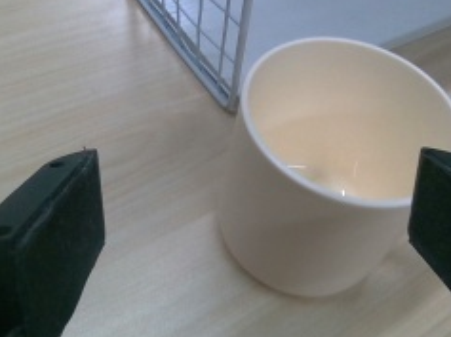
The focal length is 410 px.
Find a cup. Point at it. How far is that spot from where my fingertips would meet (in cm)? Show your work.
Where the fingertips would meet: at (252, 174), depth: about 11.4 cm
Cup: at (343, 109), depth: about 20.0 cm
Forward = object depth - fingertip depth = 20.0 - 11.4 = 8.6 cm
Right of the fingertips: about 5.2 cm
Down from the fingertips: about -2.6 cm
Distance = sqrt(forward^2 + right^2 + down^2) = sqrt(8.6^2 + 5.2^2 + (-2.6)^2) = 10.4 cm
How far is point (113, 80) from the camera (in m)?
0.273
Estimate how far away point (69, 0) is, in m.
0.321
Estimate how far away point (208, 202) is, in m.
0.225
